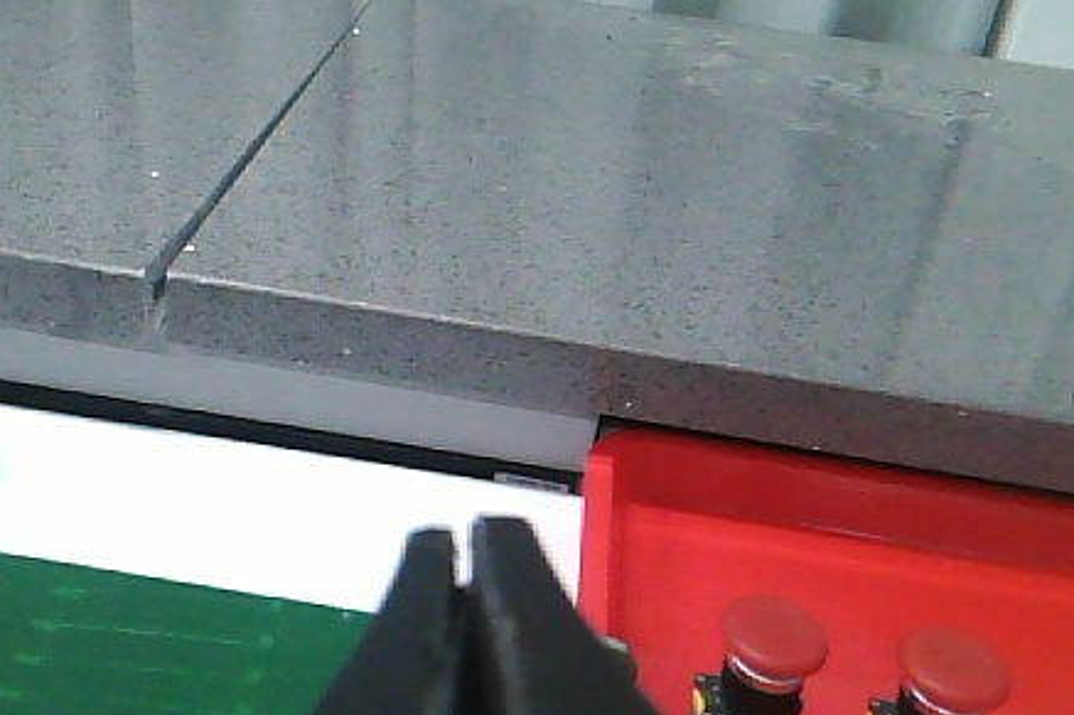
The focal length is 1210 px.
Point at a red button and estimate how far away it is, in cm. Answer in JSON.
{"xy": [775, 640], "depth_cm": 42.9}
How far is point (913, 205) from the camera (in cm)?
78.0
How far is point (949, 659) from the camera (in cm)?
42.9
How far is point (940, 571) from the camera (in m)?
0.593
